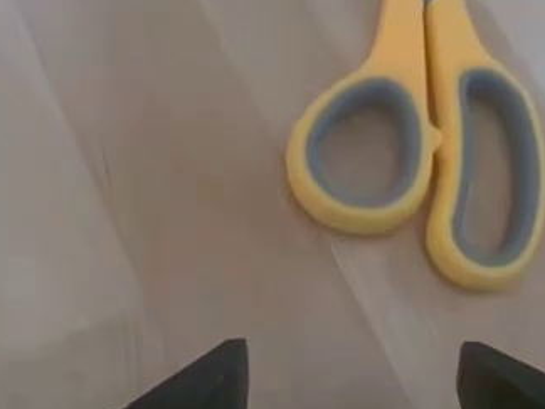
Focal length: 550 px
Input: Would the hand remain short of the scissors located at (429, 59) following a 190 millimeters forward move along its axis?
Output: No.
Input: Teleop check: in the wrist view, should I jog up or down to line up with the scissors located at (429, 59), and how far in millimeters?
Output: Up 62 millimeters.
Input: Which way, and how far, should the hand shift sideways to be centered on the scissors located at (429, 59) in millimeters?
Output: Right 27 millimeters.
